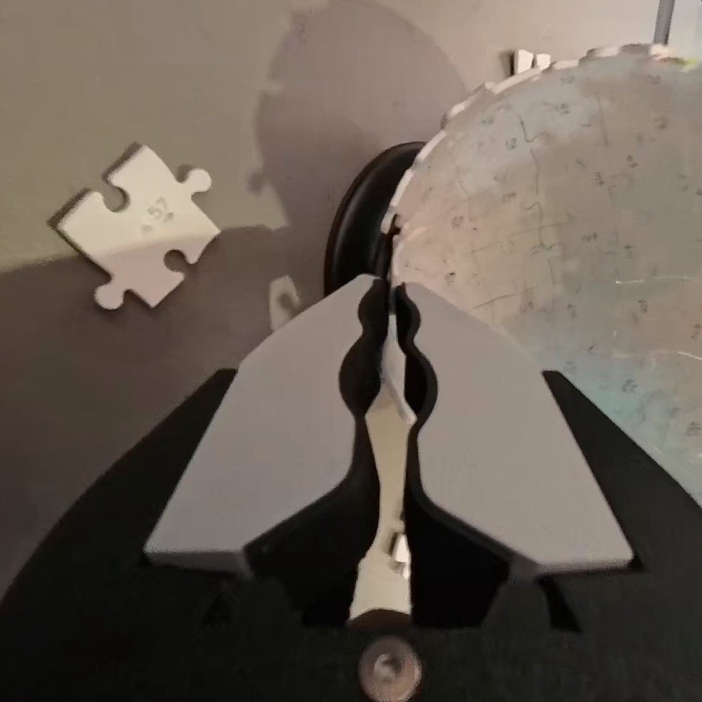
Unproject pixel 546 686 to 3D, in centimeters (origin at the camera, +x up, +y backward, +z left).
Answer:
(-3.2, -4.8, -1.9)

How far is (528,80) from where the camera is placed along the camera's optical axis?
118 mm

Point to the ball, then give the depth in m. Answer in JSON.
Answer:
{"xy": [636, 279], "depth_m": 0.111}

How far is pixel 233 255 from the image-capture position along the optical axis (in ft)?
0.460

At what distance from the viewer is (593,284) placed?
0.117 m

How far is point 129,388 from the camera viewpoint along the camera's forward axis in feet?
0.433

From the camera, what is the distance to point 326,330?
106 mm

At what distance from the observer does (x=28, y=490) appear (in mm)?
123

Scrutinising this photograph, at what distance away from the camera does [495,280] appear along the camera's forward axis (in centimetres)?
14.6

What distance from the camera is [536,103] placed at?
0.121m

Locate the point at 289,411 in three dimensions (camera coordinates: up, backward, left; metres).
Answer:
(-0.010, -0.087, 0.010)
